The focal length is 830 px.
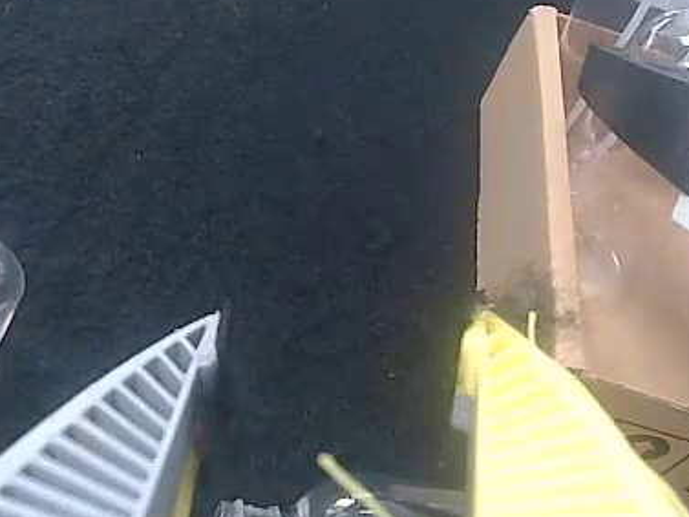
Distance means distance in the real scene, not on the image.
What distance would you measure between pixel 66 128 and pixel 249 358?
0.294 feet

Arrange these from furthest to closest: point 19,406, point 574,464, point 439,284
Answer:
point 439,284 → point 19,406 → point 574,464

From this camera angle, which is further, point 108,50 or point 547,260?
point 108,50

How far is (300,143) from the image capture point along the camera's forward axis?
268 millimetres

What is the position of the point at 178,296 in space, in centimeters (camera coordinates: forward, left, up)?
(22.3, 4.5, -1.0)

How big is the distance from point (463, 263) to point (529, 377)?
0.137 meters

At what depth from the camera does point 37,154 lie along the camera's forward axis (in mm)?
234

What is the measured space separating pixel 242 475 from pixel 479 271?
3.90 inches

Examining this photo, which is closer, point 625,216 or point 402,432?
point 402,432

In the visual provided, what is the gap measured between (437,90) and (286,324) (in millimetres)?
122

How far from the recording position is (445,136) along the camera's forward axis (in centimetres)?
29.2

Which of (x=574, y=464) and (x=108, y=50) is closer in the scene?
(x=574, y=464)

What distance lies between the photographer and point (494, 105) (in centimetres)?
29.1

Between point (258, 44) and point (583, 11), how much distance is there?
113 millimetres

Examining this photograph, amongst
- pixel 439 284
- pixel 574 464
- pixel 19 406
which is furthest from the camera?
pixel 439 284

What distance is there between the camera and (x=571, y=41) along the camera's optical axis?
287 mm

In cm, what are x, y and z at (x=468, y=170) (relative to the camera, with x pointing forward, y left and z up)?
(28.5, -4.3, 3.0)

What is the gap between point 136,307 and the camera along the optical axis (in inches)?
8.56

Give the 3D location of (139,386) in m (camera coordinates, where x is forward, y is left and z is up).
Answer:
(0.106, 0.026, -0.016)

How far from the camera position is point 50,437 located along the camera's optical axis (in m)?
0.094

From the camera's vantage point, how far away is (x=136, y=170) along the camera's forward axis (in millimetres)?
242

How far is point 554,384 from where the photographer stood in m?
0.121

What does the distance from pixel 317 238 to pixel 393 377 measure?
47 mm
